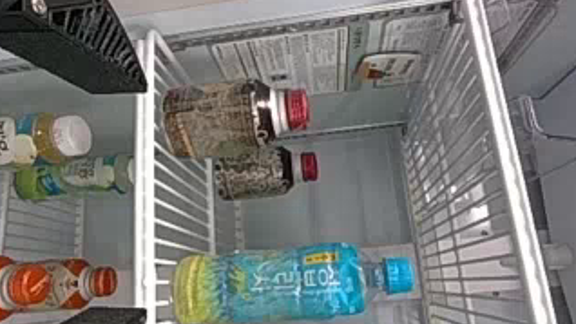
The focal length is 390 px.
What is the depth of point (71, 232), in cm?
65.9
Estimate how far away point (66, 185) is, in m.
0.521
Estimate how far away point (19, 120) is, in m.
0.382
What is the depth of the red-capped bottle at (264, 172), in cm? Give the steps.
Actual size ~ 12.6 cm
Edges: (216, 181), (316, 164)
Size in pixels = sqrt((316 - 216)**2 + (181 - 164)**2) = 101 px
Depth = focal length * actual size / size in pixels = 390 * 12.6 / 101 = 48.7 cm
